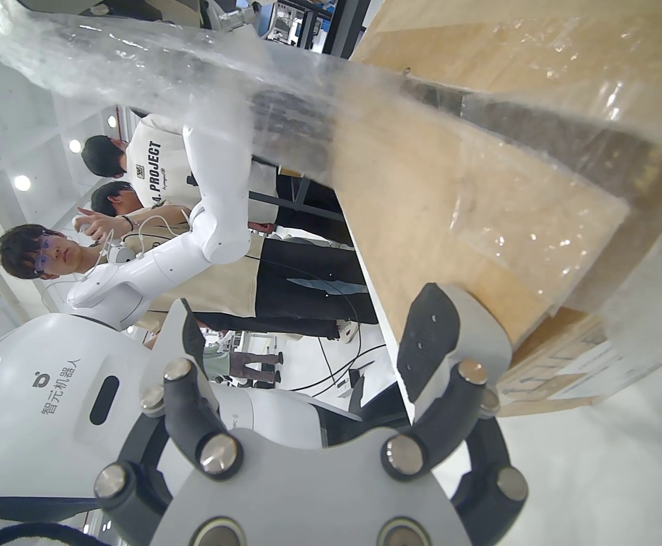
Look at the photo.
* **measured distance the surface at (230, 510) to the surface at (172, 377):** 4.1 centimetres
* **distance between the surface at (219, 321) and the surface at (535, 507):** 109.5 centimetres
* **closer to camera (the surface at (272, 399) vs the surface at (172, 377)):** the surface at (172, 377)
* **true distance the surface at (272, 399) to the surface at (533, 308):** 52.7 centimetres
* **farther one between the surface at (219, 321) and the surface at (535, 507):** the surface at (219, 321)
* **distance camera to the surface at (46, 352):** 32.3 centimetres
* **farthest of the surface at (533, 308) and the surface at (230, 510):** the surface at (533, 308)
